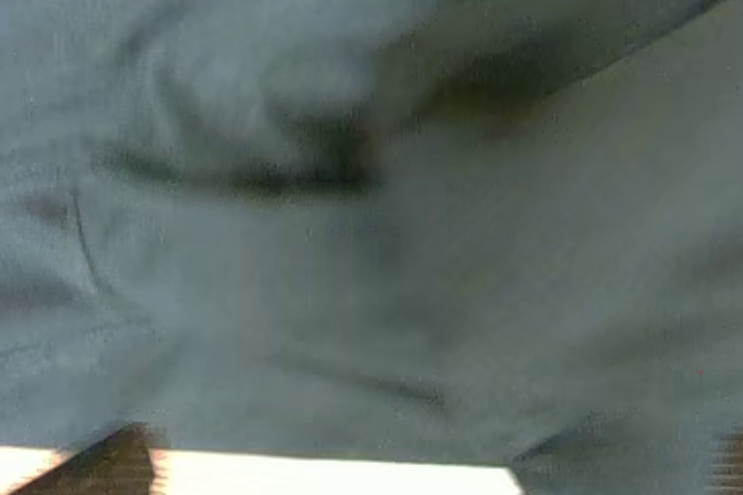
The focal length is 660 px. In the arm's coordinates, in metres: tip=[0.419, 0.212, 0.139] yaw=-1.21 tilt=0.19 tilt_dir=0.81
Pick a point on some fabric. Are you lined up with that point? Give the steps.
Fabric: at (332, 182)
Going straight down, the gripper lands at: (475, 215)
Gap right in the image: about -0.051 m
Gap up in the image: about 0.011 m
Image right, in the arm's axes = (cos(yaw), sin(yaw)) = (cos(-1.21), sin(-1.21)) = (0.353, -0.936)
Image up, in the arm's axes = (-sin(yaw), cos(yaw)) = (0.936, 0.353)
Move = gap right * image right + gap up * image up = -0.051 * (0.353, -0.936) + 0.011 * (0.936, 0.353) = (-0.008, 0.052) m
Target = tip + move = (0.419, 0.212) + (-0.008, 0.052) = (0.411, 0.264) m
Length of the move = sqrt((-0.008)^2 + 0.052^2) = 0.053 m
Lined up (within 0.02 m)? 0.053 >= 0.02, so no
